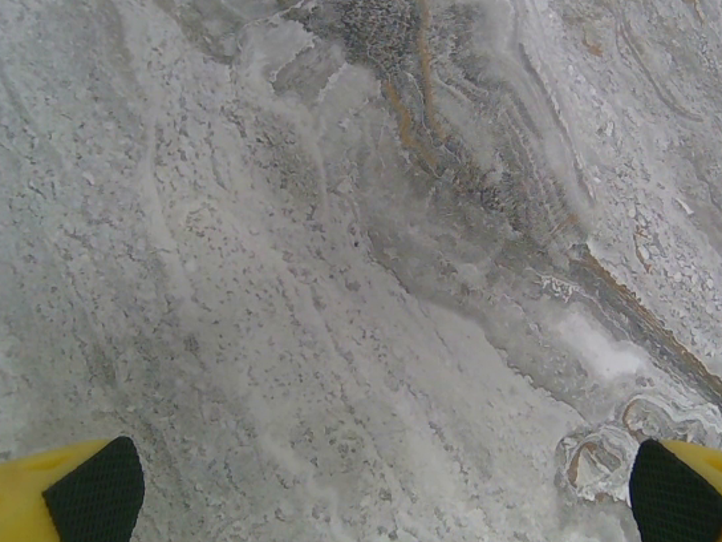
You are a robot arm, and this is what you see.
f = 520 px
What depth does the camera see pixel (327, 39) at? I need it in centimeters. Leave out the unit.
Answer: 15.0
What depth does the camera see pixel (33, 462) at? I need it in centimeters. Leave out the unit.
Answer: 8.0
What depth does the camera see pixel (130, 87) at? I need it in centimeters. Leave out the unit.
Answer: 13.1
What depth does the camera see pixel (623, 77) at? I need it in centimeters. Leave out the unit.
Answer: 18.7
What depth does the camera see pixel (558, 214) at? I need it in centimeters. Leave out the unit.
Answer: 16.8
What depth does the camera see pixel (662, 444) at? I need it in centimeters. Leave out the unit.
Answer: 8.3
